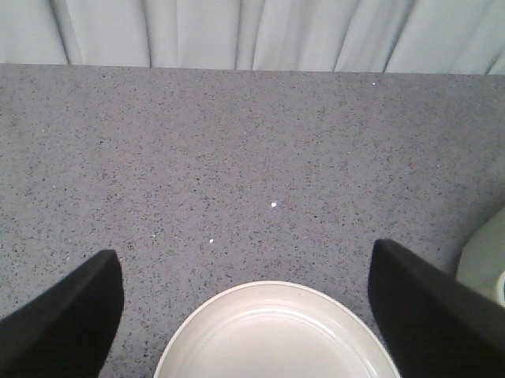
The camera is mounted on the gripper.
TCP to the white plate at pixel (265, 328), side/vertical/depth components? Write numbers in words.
Right: two centimetres / down: eighteen centimetres / forward: seventeen centimetres
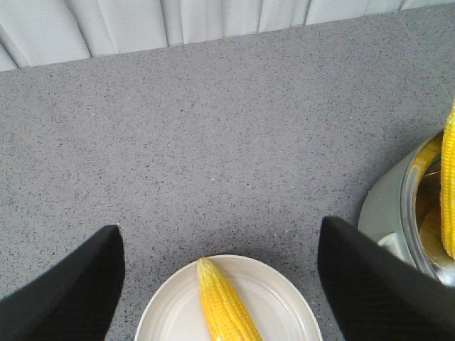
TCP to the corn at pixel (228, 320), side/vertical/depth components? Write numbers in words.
Right: one centimetre / down: twenty-two centimetres / forward: seventeen centimetres
